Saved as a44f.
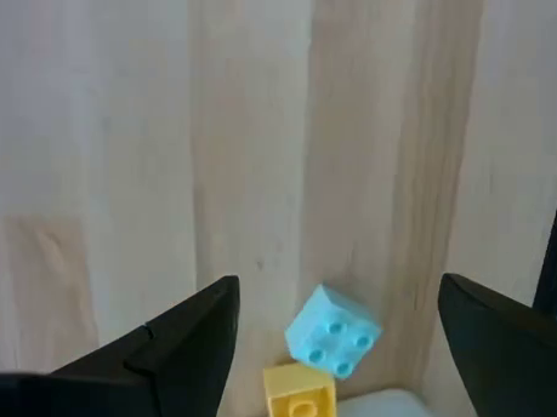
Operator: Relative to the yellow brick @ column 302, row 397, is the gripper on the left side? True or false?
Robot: false
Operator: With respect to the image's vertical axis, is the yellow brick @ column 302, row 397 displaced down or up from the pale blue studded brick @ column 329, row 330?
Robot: down
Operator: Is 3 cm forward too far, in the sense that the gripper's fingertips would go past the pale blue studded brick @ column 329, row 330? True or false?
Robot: false
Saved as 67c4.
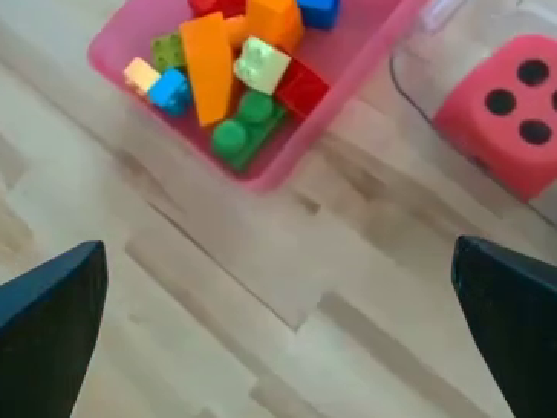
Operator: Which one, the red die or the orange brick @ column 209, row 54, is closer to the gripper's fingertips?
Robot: the red die
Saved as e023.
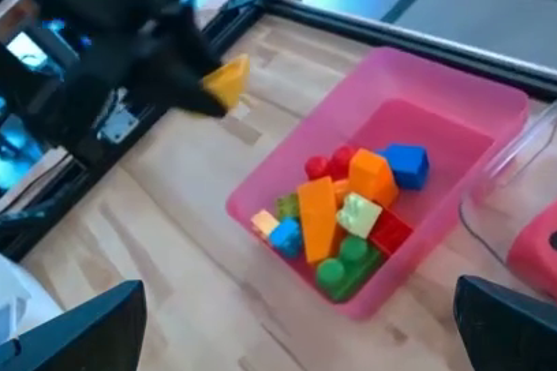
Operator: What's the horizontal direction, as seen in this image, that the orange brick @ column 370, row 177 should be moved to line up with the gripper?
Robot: left
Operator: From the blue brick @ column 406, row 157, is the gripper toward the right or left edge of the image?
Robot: left
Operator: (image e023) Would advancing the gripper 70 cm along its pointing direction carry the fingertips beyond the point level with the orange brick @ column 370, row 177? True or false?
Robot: true
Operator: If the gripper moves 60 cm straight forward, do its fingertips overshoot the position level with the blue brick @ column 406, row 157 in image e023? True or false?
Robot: true
